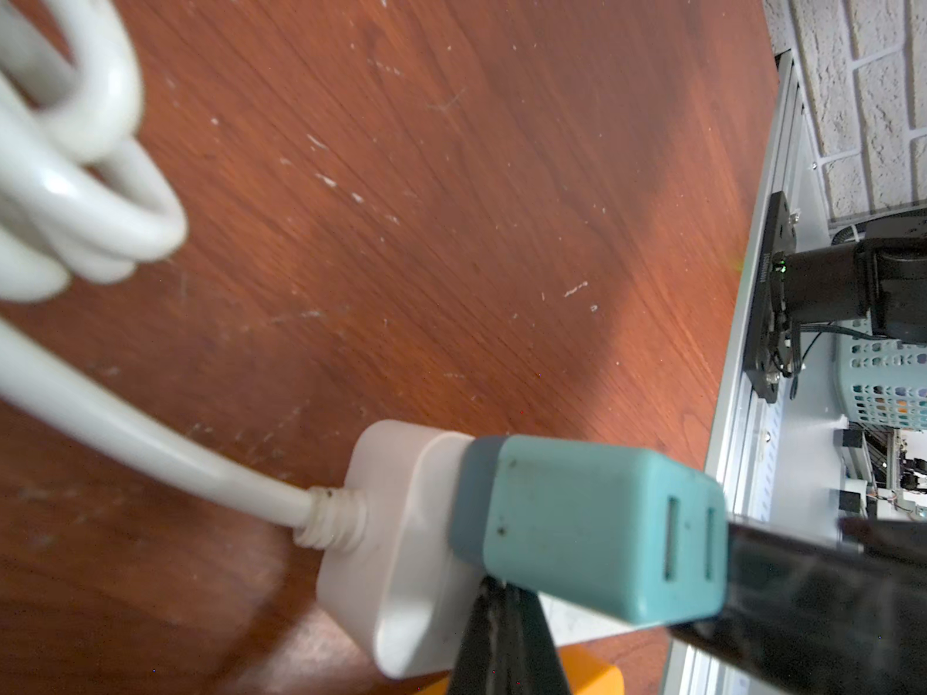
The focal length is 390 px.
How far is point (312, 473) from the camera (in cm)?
9.7
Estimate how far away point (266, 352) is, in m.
0.091
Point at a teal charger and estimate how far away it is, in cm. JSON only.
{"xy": [596, 524], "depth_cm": 6.4}
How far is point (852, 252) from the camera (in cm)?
32.1
